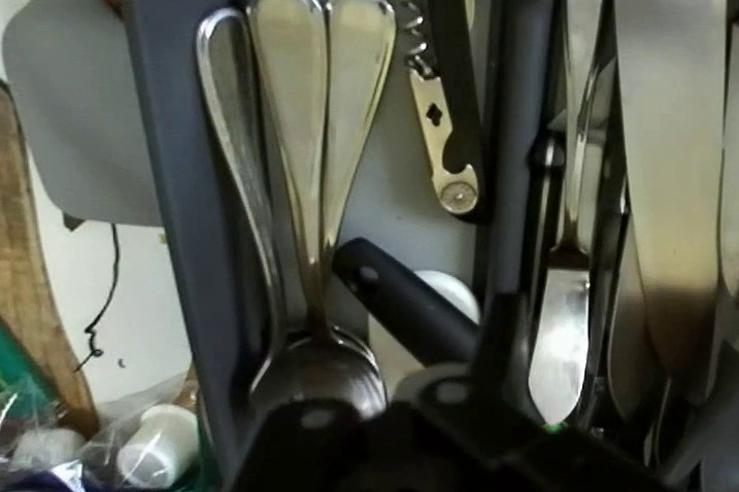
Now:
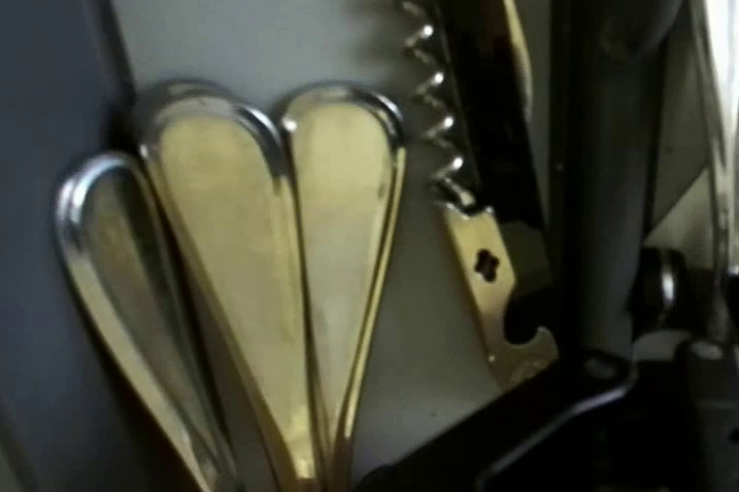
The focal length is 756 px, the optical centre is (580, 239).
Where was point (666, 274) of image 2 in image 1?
[550, 145]
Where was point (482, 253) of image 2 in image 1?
[432, 106]
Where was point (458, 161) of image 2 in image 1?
[423, 45]
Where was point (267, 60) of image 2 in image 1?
out of view
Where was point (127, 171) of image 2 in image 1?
[236, 20]
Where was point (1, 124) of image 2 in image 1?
out of view
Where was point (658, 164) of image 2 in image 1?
[554, 72]
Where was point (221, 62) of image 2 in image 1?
out of view
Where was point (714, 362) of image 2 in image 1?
on the gripper
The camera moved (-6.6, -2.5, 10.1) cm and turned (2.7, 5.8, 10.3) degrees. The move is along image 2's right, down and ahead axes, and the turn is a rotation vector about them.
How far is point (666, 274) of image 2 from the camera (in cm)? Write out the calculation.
In image 1: (550, 145)
Lens distortion: small
With the camera's turn undone = (550, 145) rotated by (-2.7, -5.8, -10.3) degrees = (460, 194)
Disparity in x = 460 - 666 = -206 px
Pixels from centre = 460 - 580 = -120 px
Depth = (focal length · move right - pixels from centre · move ahead) / disparity = (756 · (-6.6) - (-120) · 10.1) / (-206) = (-4989.6 - (-1212)) / (-206) = -3777.6 / (-206) = 18.3 cm
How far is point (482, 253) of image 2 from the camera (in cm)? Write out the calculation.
In image 1: (432, 106)
Lens distortion: small
With the camera's turn undone = (432, 106) rotated by (-2.7, -5.8, -10.3) degrees = (333, 175)
Disparity in x = 333 - 482 = -149 px
Pixels from centre = 333 - 580 = -247 px
Depth = (focal length · move right - pixels from centre · move ahead) / disparity = (756 · (-6.6) - (-247) · 10.1) / (-149) = (-4989.6 - (-2494.7)) / (-149) = -2494.9 / (-149) = 16.7 cm
